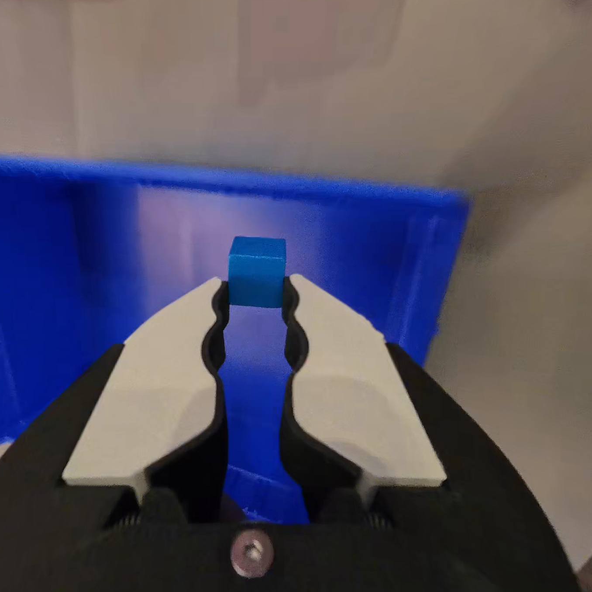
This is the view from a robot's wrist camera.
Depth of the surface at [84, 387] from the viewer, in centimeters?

approximately 7.4 cm

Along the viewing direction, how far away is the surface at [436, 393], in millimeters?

approximately 82 mm

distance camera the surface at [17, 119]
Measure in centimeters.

approximately 26.2 cm

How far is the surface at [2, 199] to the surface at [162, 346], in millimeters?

approximately 228 mm

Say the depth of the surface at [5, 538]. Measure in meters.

approximately 0.048 m

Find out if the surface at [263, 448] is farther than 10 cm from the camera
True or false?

true

